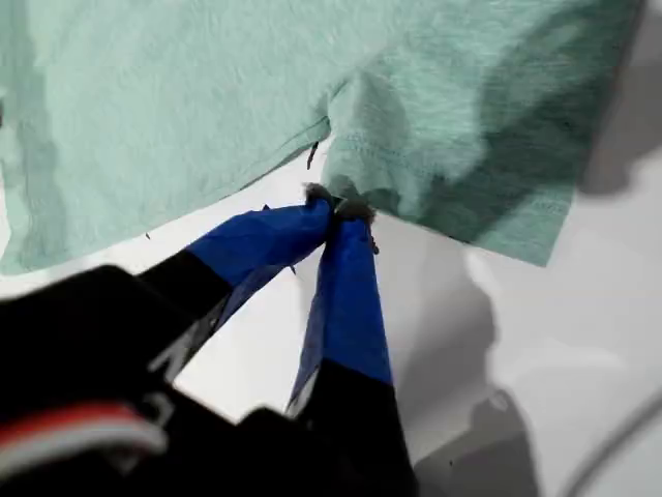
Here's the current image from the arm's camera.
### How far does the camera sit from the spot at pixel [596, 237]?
about 0.169 m

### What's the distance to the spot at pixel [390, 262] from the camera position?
about 0.202 m

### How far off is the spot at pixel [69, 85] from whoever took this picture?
about 0.272 m

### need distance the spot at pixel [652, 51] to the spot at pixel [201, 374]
about 0.227 m

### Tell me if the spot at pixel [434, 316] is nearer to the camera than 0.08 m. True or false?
false

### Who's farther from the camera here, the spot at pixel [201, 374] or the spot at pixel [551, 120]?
the spot at pixel [201, 374]

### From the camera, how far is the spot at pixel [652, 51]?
about 0.155 m

